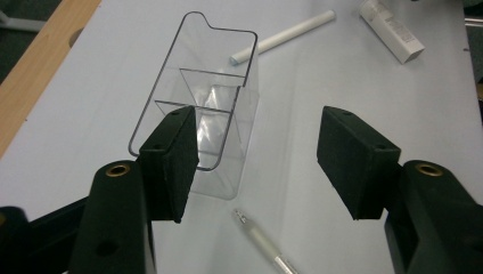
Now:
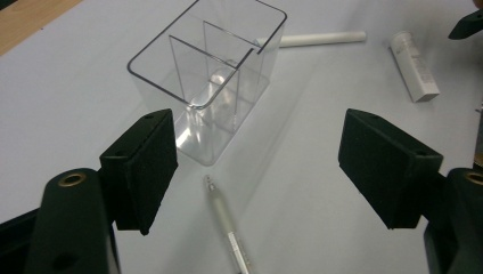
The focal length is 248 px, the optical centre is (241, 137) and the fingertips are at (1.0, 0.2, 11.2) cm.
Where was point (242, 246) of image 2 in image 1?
[292, 267]
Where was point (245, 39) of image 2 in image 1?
[227, 73]
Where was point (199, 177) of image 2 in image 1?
[228, 212]
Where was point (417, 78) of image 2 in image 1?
[398, 39]
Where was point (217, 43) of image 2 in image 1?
[199, 81]
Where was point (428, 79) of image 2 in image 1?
[409, 37]
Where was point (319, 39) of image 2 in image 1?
[290, 34]
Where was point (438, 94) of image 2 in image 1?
[423, 49]
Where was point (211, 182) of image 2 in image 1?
[241, 214]
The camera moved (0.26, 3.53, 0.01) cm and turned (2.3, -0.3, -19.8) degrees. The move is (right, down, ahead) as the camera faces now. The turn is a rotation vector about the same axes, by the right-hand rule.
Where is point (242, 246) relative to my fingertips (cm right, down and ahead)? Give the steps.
Match in image 1: (292, 267)
Lens distortion: small
Without the rotation = (292, 267) rotated by (-2.3, 0.3, 19.8) degrees = (245, 290)
Disparity in y = 290 - 246 = 44 px
Pixels from centre = 290 - 137 = 153 px
Depth = (focal length × move down - pixels from centre × move ahead) / disparity = (248 × 3.53 - 153 × 0.01) / 44 = (875.44 - 1.53) / 44 = 873.91 / 44 = 19.9 cm
Right of the camera = (x - centre x) × depth / focal length = (242 - 241) × 19.9 / 248 = 0.1 cm
Down from the camera = (y - centre y) × depth / focal length = (246 - 137) × 19.9 / 248 = 8.7 cm
Offset = (right, down, depth) - fingertips = (0.1, 8.7, 19.9) - (1.0, 0.2, 11.2) = (-0.9, 8.5, 8.7) cm
Between the fingers? no
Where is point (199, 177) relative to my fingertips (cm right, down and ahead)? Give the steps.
Match in image 1: (228, 212)
Lens distortion: small
Without the rotation = (228, 212) rotated by (-2.3, 0.3, 19.8) degrees = (202, 214)
Disparity in y = 214 - 177 = 37 px
Pixels from centre = 214 - 137 = 77 px
Depth = (focal length × move down - pixels from centre × move ahead) / disparity = (248 × 3.53 - 77 × 0.01) / 37 = (875.44 - 0.77) / 37 = 874.67 / 37 = 23.6 cm
Right of the camera = (x - centre x) × depth / focal length = (199 - 241) × 23.6 / 248 = -4.0 cm
Down from the camera = (y - centre y) × depth / focal length = (177 - 137) × 23.6 / 248 = 3.8 cm
Offset = (right, down, depth) - fingertips = (-4.0, 3.8, 23.6) - (1.0, 0.2, 11.2) = (-5.0, 3.6, 12.4) cm
Between the fingers? no
